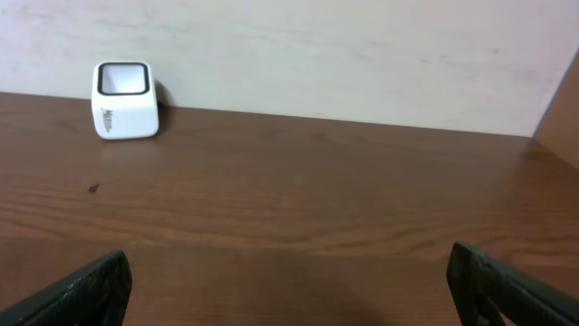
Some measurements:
In three-dimensional space, how far apart are the pale wall seen at (x=363, y=43) and point (x=491, y=283)? A rough figure will do.

about 0.52 metres

In this picture, how far from the camera is the pale wall seen at (x=363, y=43)? A rough figure will do.

about 0.54 metres

Say whether point (x=184, y=121) sits closer to the lens than point (x=510, y=130) does.

yep

How far from the camera would you say point (x=448, y=133) is? A rough figure will do.

about 0.62 metres

From the camera, how far is point (x=393, y=10)? A rough figure will do.

about 0.51 metres

Is point (x=566, y=169) farther from the camera than point (x=491, y=283), or is it the other way around?

point (x=566, y=169)

Estimate how far point (x=178, y=119) lies from point (x=448, y=133) in the physical scene. A rough figure will do.

about 0.51 metres

Point (x=566, y=169) to point (x=393, y=10), how far? A rough figure will do.

about 0.40 metres

